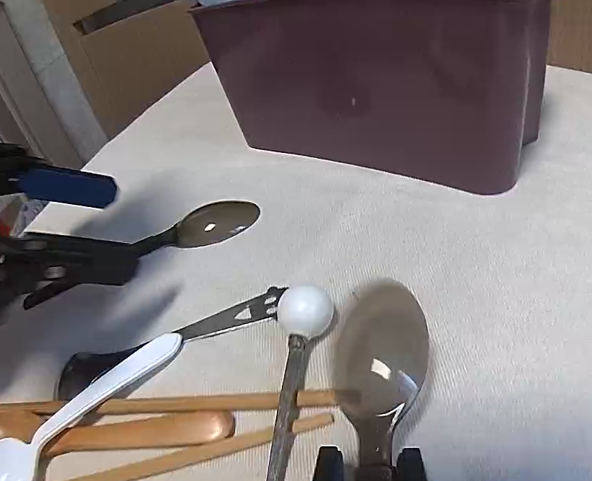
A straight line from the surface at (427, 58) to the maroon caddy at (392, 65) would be 2 centimetres long.
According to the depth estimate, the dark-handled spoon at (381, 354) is 14 centimetres from the camera.
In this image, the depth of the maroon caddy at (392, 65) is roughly 18 centimetres.
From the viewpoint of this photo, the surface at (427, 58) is 17 centimetres away.
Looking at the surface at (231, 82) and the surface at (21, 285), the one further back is the surface at (231, 82).
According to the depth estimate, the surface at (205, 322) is 19 centimetres from the camera.
